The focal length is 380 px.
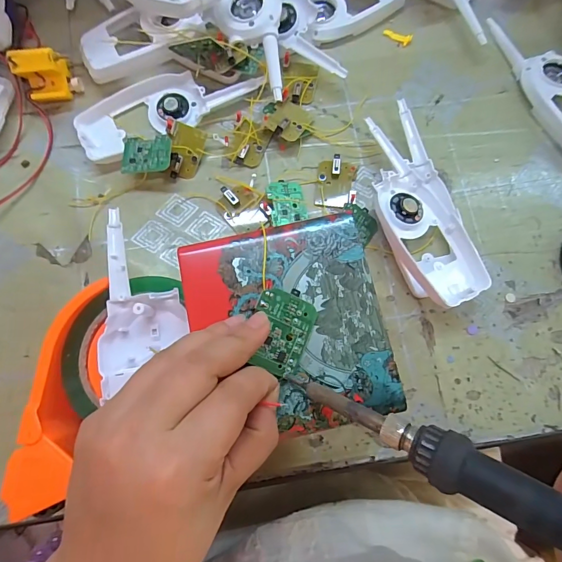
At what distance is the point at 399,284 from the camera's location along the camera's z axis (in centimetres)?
30.9

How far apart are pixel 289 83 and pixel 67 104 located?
0.662 feet

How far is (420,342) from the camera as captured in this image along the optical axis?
29.9cm

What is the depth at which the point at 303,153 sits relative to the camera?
0.34m

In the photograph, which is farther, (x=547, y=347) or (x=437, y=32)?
(x=437, y=32)

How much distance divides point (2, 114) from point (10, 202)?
0.08 m

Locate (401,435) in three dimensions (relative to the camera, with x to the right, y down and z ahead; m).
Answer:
(0.050, 0.064, 0.158)

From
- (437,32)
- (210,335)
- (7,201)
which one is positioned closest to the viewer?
(210,335)

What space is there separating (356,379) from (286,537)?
0.493 feet

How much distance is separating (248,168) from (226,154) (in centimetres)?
2.4

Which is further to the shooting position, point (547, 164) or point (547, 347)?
point (547, 164)

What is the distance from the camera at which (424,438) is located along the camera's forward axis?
151mm

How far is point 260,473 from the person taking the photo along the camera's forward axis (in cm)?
27.5

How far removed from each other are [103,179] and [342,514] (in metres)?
0.34

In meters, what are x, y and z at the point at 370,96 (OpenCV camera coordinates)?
(0.083, -0.172, 0.353)

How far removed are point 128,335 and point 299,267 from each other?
0.12m

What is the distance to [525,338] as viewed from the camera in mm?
299

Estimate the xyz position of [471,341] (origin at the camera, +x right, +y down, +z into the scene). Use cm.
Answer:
(15.0, 4.8, 29.9)

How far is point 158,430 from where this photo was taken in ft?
0.47

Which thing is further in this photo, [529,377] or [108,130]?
[108,130]

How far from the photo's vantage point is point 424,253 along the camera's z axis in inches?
12.47

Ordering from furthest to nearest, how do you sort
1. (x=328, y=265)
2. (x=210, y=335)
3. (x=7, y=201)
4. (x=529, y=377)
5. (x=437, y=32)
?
(x=437, y=32), (x=7, y=201), (x=529, y=377), (x=328, y=265), (x=210, y=335)

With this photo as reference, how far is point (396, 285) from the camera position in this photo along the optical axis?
31.0cm
